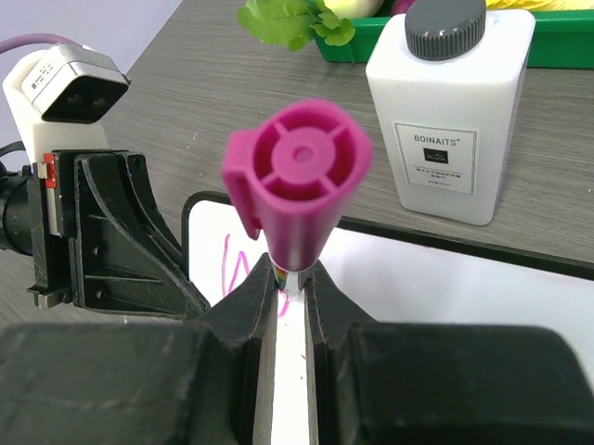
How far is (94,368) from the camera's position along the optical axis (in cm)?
3.2

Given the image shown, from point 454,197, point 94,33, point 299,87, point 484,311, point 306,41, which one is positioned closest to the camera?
point 484,311

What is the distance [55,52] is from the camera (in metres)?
0.196

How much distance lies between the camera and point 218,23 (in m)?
0.572

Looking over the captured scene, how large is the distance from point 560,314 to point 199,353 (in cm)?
15.1

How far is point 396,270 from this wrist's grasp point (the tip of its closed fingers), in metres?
0.050

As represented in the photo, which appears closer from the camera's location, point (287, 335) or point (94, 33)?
point (287, 335)

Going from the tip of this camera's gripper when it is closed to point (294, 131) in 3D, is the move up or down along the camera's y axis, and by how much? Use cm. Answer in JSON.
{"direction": "up", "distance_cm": 3.1}

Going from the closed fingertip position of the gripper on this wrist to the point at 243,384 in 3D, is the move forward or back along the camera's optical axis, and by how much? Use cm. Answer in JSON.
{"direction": "back", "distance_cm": 9.5}

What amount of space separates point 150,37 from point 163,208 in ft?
1.393

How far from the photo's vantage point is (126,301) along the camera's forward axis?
0.235m

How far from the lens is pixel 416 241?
16.1cm

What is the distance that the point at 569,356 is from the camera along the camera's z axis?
1.32 inches

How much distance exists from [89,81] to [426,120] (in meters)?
0.192

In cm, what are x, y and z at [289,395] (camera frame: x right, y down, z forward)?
(-0.5, 9.8, 20.4)

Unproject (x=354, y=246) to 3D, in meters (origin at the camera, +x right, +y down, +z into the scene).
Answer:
(0.027, 0.012, 0.175)

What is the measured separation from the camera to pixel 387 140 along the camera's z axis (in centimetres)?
23.6

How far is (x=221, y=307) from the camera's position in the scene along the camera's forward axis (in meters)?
0.090

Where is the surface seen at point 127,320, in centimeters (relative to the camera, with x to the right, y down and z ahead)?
(-18.0, 10.4, 38.1)

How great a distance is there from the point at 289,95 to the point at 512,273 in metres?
0.358

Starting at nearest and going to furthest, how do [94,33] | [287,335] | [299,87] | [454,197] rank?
[287,335]
[454,197]
[299,87]
[94,33]

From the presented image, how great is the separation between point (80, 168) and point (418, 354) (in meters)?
0.230

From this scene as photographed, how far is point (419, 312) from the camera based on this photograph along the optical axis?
0.536 ft

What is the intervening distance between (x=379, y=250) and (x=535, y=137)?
0.229 meters

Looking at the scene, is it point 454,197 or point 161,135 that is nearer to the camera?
point 454,197

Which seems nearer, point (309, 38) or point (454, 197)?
point (454, 197)

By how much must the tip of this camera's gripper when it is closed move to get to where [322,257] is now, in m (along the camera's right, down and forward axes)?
(0.015, 0.000, 0.033)
